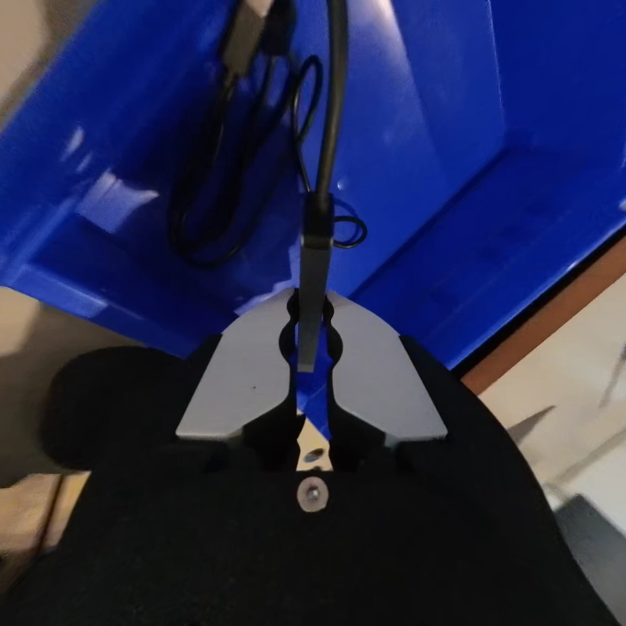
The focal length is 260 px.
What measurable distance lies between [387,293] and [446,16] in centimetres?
17.7

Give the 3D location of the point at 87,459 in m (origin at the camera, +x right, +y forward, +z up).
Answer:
(-0.179, 0.209, -0.117)

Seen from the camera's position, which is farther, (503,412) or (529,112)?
(503,412)

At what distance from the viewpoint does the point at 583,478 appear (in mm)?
2527

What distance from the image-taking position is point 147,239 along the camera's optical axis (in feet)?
0.514

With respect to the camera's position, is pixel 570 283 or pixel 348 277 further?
pixel 570 283

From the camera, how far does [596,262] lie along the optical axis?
13.53 inches

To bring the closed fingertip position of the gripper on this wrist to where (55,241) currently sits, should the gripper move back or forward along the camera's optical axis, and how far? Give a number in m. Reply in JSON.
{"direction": "back", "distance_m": 0.024}

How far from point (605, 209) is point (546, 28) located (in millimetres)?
113

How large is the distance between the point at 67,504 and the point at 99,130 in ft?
5.941

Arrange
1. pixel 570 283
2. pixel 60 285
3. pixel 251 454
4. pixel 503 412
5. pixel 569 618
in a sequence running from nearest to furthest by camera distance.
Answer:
pixel 569 618
pixel 251 454
pixel 60 285
pixel 570 283
pixel 503 412

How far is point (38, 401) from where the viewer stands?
187mm

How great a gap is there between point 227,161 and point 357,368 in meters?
0.141

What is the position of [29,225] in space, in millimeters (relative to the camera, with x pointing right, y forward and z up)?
(-97, 90, 30)

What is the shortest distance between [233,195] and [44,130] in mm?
106

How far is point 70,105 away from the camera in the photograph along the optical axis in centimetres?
6.1

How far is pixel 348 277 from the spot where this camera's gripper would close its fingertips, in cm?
9.7

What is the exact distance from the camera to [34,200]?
8.1 cm

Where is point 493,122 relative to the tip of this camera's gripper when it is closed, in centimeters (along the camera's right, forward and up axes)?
(14.0, 6.1, 13.8)

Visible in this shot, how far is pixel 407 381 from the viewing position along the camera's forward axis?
7.6cm

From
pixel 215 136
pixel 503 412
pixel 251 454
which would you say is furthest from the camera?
pixel 503 412

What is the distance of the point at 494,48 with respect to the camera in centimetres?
17.5

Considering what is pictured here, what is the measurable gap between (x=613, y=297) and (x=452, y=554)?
1.639 ft

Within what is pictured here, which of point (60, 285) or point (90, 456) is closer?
point (60, 285)

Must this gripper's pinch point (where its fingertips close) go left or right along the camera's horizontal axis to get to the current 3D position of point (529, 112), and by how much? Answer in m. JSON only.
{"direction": "right", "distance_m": 0.155}

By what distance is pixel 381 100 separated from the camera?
0.166 metres

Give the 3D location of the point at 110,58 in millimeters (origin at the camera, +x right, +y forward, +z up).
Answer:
(-45, 59, 57)
